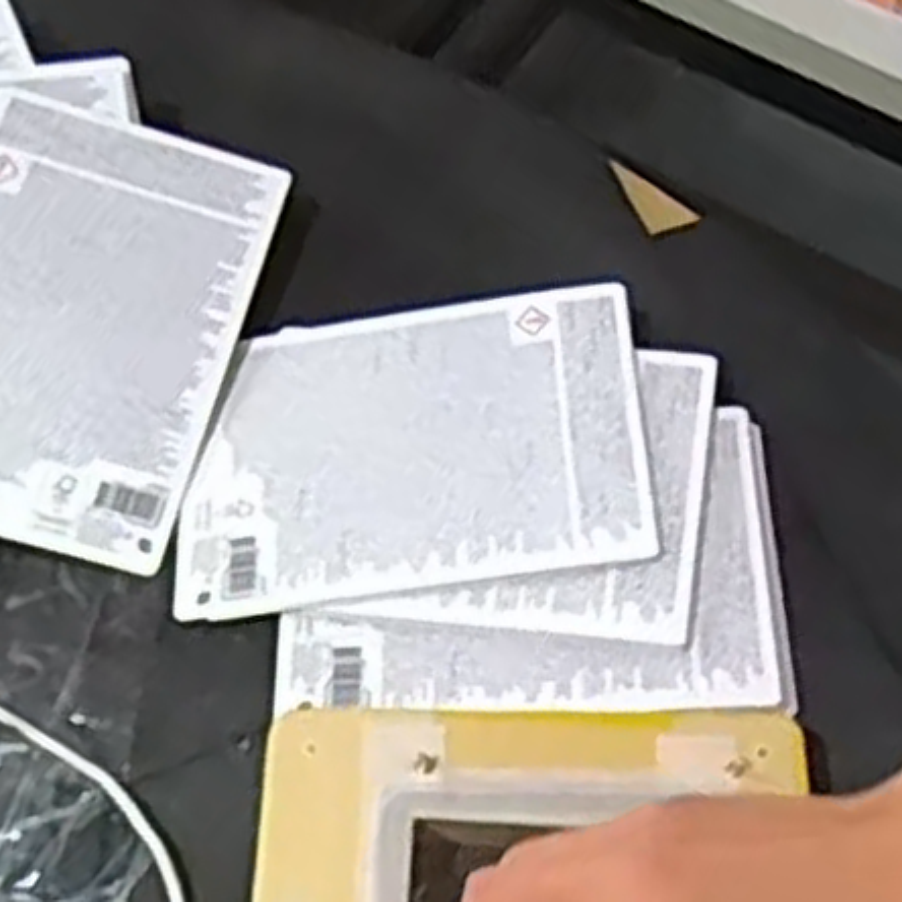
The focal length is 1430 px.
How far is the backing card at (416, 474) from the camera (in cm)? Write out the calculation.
Edge pixels: (183, 502), (644, 434)
Actual span ≈ 16.9 cm
Span in the image = √((644 − 183)² + (502 − 434)²) = 466 px
Depth = focal length × actual span ÷ span in the image = 1430 × 16.9 ÷ 466 = 51.9 cm
